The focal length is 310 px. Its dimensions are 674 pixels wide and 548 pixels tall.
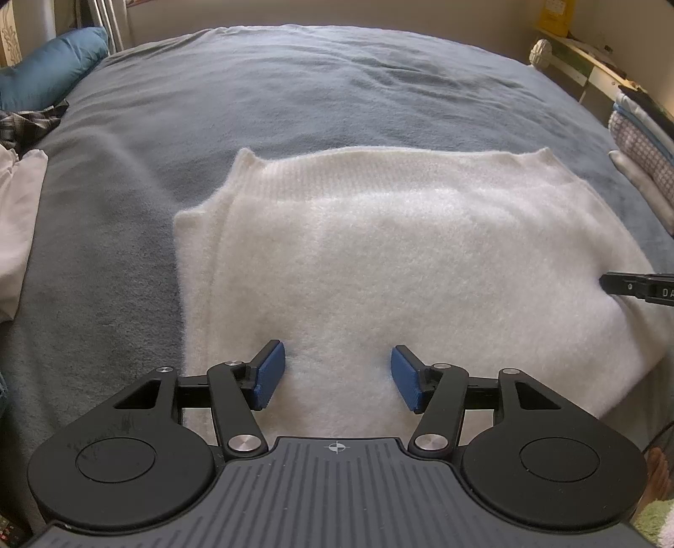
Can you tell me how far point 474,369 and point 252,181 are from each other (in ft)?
0.676

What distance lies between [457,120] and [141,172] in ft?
1.359

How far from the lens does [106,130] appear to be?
1.070 ft

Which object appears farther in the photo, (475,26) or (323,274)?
(475,26)

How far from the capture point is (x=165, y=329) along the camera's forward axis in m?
0.188

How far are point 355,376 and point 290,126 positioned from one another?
0.290 m

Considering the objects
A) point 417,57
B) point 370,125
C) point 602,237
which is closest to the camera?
point 602,237

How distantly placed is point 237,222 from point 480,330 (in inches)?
6.69

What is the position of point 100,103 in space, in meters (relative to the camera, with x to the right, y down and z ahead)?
(-0.428, -0.315, 0.382)

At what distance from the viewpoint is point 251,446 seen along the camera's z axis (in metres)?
0.063

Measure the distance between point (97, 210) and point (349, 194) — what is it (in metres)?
0.249

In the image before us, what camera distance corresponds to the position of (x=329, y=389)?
156 mm

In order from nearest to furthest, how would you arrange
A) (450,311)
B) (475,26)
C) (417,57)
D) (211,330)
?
1. (211,330)
2. (450,311)
3. (417,57)
4. (475,26)

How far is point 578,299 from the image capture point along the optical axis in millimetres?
202

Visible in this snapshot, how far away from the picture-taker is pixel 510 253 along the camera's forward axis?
0.214 metres

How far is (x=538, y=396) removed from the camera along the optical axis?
77mm

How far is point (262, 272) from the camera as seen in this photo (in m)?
0.185

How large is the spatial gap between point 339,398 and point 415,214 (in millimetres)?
140

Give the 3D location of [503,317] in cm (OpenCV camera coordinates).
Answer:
(10.8, 2.6, 18.6)

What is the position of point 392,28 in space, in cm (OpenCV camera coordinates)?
(27.3, -125.6, 120.4)

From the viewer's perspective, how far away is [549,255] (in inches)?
8.69

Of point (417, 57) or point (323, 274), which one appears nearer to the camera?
point (323, 274)

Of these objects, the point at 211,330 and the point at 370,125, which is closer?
the point at 211,330
